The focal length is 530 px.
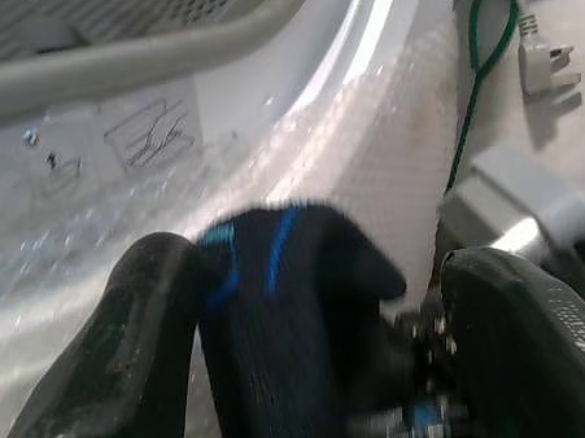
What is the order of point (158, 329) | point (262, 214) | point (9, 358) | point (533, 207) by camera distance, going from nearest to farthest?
point (158, 329) < point (262, 214) < point (533, 207) < point (9, 358)

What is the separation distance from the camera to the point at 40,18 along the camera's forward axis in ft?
0.729

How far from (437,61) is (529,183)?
0.218 m

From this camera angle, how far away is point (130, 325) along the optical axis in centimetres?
7.1

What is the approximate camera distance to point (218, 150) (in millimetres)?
247

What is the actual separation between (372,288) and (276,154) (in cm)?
14.5

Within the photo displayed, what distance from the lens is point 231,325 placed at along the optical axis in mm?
93

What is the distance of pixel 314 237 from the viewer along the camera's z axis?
10.7 centimetres

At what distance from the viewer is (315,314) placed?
0.304 feet

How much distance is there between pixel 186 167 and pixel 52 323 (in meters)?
0.087

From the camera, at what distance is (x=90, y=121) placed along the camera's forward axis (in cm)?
20.1

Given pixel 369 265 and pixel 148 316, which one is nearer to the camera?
pixel 148 316

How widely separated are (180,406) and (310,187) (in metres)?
0.190

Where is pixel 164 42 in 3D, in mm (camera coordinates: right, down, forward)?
(-53, -73, 214)

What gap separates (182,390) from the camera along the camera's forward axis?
84 millimetres

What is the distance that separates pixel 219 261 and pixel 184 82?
0.476ft

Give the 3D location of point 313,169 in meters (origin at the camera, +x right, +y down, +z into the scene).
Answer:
(0.010, -0.025, 0.267)

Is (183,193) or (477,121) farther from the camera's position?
(477,121)

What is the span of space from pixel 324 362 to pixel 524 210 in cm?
8.3

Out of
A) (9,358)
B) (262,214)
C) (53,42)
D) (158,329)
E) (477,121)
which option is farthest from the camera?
(477,121)

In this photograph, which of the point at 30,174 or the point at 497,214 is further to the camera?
the point at 30,174

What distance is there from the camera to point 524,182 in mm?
147

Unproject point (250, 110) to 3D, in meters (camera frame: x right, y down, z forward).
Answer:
(-0.021, -0.053, 0.257)
